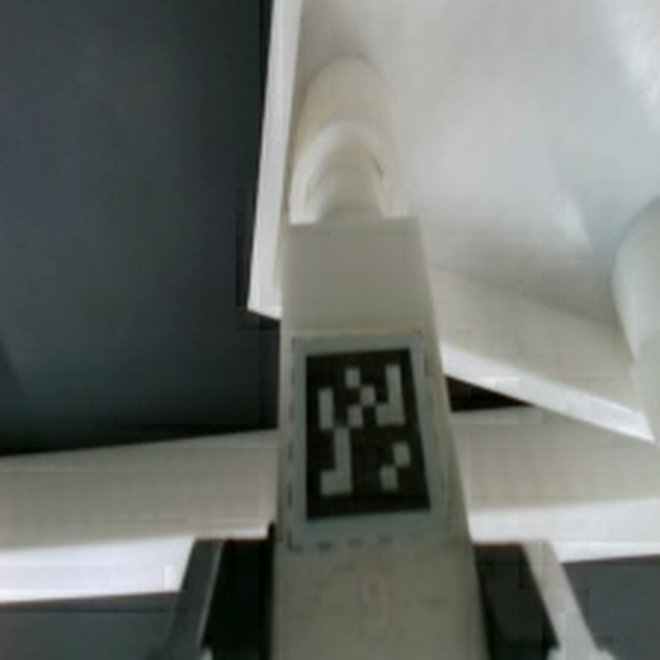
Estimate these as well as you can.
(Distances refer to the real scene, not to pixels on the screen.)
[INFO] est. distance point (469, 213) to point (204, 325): 103 millimeters.
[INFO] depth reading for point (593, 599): 244 millimeters.
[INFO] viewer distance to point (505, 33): 139 millimeters.
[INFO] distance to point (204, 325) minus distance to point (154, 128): 30 millimeters.
